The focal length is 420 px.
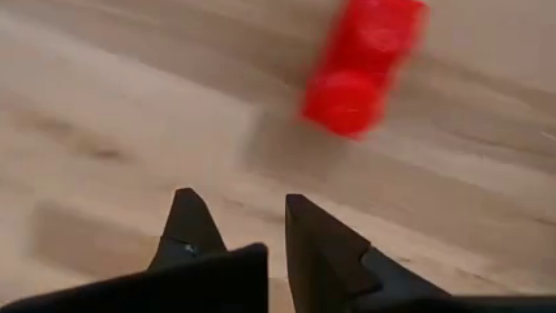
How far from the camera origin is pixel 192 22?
0.193 metres

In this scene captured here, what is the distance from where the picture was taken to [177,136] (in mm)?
211

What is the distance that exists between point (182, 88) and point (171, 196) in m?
0.059

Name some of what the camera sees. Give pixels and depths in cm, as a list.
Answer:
- red block (363, 55): 16.7 cm

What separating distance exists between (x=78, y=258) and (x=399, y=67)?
20.1cm

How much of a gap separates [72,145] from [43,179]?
0.091 ft

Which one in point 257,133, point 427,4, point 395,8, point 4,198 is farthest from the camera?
point 4,198

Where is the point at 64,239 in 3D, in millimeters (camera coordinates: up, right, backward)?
(-47, -122, -234)

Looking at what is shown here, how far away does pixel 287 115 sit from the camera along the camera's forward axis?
20.4cm

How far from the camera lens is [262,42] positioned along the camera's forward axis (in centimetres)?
19.4

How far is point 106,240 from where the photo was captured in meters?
0.232

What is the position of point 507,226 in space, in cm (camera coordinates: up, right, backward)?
(-3.4, 11.2, -21.5)

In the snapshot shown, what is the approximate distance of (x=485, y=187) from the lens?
0.209 meters

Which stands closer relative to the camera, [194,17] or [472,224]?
[194,17]

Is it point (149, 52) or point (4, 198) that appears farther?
point (4, 198)

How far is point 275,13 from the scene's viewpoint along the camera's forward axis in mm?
190

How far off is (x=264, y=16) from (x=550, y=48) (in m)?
0.126

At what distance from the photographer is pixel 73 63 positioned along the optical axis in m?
0.202
